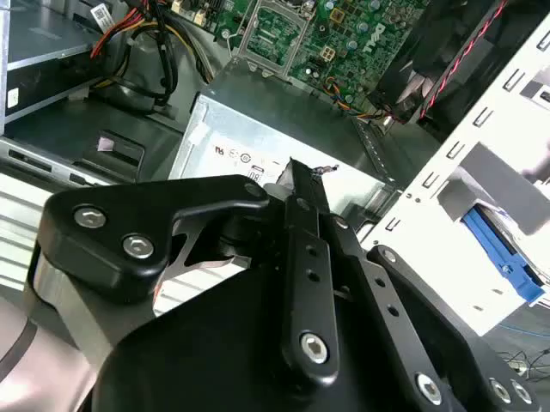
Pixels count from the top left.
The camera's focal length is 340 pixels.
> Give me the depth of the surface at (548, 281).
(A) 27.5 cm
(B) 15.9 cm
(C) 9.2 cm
(A) 27.5 cm
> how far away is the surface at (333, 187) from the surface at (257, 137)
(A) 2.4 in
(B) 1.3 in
(A) 2.4 in
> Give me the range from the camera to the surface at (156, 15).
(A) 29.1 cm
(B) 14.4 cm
(A) 29.1 cm
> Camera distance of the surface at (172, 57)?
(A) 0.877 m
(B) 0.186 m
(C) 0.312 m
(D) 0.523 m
(C) 0.312 m
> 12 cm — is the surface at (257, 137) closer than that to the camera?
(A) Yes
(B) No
(B) No
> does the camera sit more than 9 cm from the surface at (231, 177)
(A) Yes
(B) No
(A) Yes
